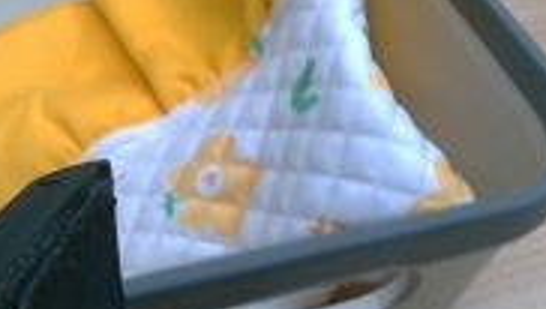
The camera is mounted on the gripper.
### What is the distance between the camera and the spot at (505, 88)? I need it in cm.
18.5

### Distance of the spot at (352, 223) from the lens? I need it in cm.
15.8

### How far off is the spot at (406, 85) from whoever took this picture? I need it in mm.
235

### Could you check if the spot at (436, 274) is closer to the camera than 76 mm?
no

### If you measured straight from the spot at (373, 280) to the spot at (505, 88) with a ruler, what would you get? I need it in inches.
2.7

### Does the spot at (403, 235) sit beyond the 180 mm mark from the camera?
no

